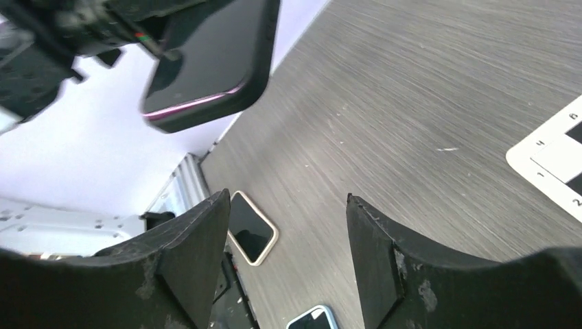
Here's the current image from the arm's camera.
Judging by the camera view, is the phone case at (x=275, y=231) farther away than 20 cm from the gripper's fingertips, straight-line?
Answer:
yes
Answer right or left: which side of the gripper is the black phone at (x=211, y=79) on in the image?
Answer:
left
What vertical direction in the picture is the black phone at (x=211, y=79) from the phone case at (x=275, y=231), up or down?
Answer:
up
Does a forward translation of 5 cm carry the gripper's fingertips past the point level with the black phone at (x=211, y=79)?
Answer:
yes
